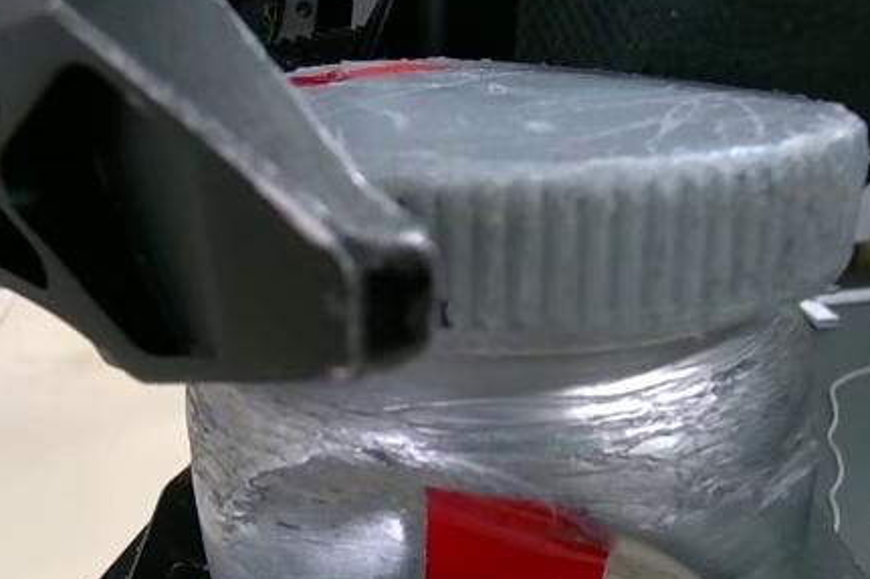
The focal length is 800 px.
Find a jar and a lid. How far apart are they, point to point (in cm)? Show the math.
Jar: pixel (501, 557), depth ≈ 5.5 cm
Lid: pixel (600, 208), depth ≈ 5.0 cm
Offset across the image ≈ 2.4 cm
Depth offset = 5.5 − 5.0 = 0.5 cm
Straight-line distance = √(offset across the image² + depth offset²) = √(2.4² + 0.5²) = 2.5 cm
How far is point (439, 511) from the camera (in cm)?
5.5
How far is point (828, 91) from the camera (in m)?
0.060
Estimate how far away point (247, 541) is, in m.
0.061
